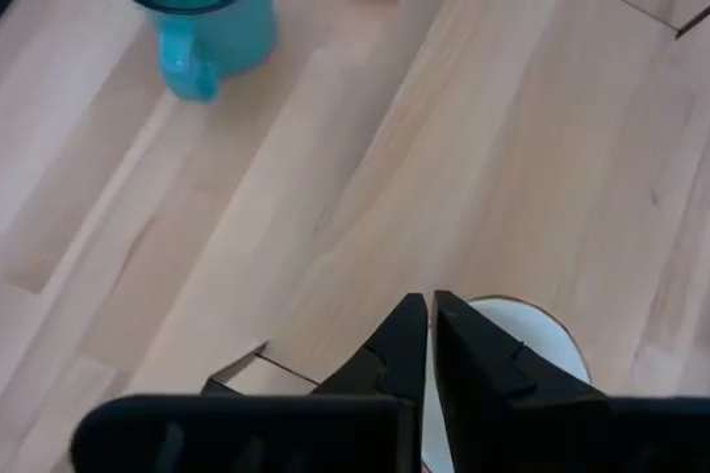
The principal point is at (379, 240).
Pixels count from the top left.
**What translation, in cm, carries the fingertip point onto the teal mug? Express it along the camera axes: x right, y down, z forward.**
(-12.6, -16.7, 19.0)

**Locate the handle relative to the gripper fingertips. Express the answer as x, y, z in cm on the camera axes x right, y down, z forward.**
(-14.6, -14.2, 18.7)

